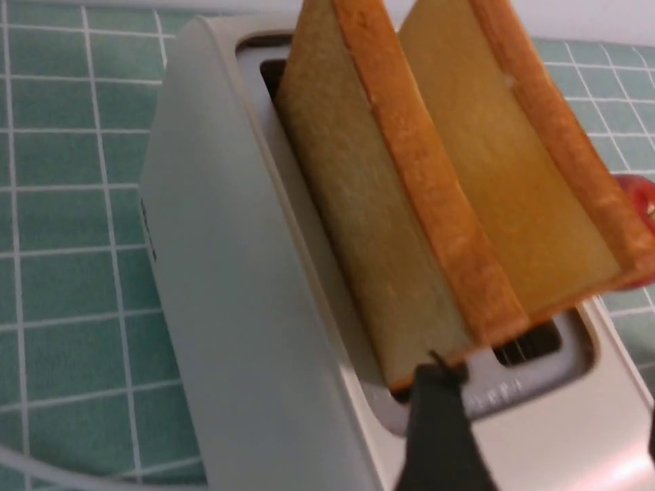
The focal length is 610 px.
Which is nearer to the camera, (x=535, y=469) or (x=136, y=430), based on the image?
(x=535, y=469)

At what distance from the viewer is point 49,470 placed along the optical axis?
275 millimetres

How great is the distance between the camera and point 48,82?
37.4 centimetres

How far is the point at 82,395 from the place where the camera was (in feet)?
0.977

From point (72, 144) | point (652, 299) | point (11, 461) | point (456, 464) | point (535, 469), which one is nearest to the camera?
point (456, 464)

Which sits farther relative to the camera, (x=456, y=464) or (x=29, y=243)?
(x=29, y=243)

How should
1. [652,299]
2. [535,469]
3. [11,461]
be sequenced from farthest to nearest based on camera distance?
[652,299] → [11,461] → [535,469]

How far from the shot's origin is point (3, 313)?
0.303 meters

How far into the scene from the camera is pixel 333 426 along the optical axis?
0.549 ft

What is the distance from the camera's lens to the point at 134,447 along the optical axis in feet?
0.965

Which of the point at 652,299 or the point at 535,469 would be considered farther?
the point at 652,299

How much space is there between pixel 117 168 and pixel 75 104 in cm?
5.0

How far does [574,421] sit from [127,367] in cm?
21.5

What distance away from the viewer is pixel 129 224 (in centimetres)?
35.0

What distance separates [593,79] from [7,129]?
488 millimetres

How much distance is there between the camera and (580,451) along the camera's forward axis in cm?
18.6

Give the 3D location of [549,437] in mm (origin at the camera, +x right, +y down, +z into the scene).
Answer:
(66, 57, 183)

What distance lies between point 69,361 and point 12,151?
12.8 cm

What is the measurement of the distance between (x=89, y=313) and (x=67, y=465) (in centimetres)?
7.6

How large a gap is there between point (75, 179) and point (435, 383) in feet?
0.988

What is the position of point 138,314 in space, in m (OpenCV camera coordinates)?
(-0.101, 0.037, 0.327)

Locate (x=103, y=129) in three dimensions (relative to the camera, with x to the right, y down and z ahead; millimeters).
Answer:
(-135, -70, 372)

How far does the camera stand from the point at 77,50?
39.3 centimetres
